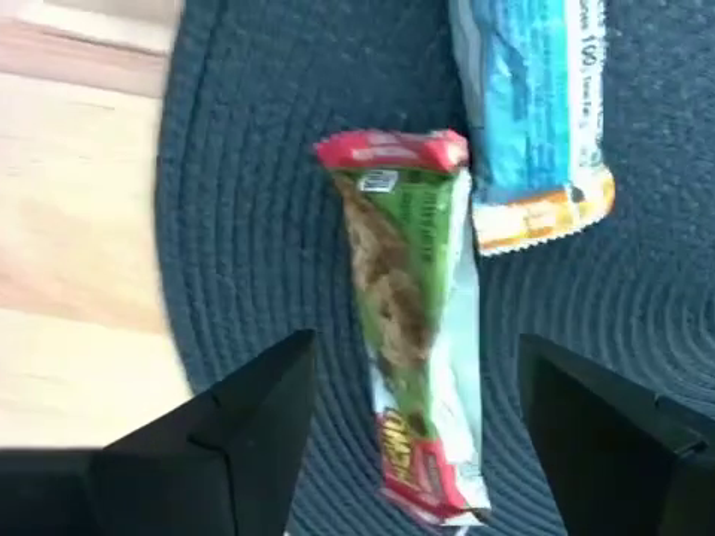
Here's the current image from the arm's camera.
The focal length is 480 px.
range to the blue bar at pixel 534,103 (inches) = 5
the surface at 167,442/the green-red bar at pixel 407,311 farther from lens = green-red bar at pixel 407,311
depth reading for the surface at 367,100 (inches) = 5
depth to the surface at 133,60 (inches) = 5
